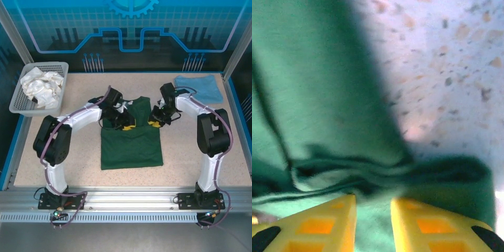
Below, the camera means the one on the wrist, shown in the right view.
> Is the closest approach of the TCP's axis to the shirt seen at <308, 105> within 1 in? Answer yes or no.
No.
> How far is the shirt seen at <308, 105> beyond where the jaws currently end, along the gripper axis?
0.8 cm.
